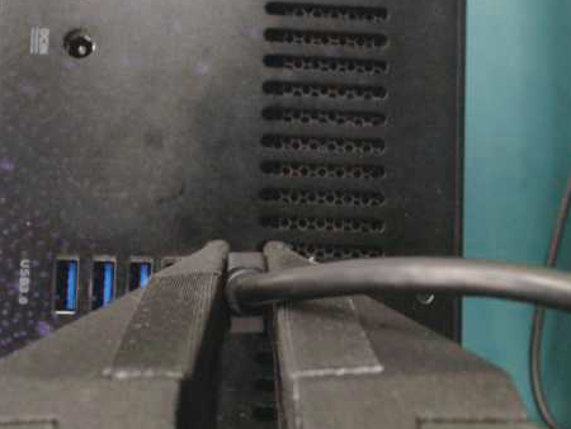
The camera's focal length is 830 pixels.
The blue USB ports near [99, 282] and pixel [558, 43]: distance?
Approx. 0.278 metres.
Work out how far the blue USB ports near [99, 282] is from the camera's viewpoint.
Approx. 0.189 metres.
Find the depth of pixel [564, 165].
Approx. 0.383 metres.
How far away does pixel [303, 244] sit from the point where this was shot?
Approx. 0.191 metres.
Pixel [442, 154] and pixel [500, 185]: which is further from the camera?
Pixel [500, 185].
Between pixel [564, 165] and pixel [76, 170], what's the distance?
Approx. 0.263 metres.
